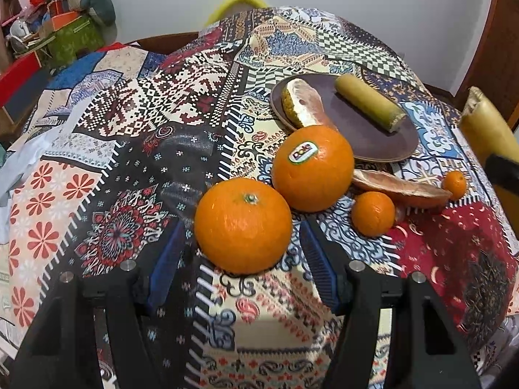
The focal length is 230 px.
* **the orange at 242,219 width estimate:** 2.4 inches.
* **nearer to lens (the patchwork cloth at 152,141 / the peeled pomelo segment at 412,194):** The peeled pomelo segment.
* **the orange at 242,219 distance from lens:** 4.8 inches.
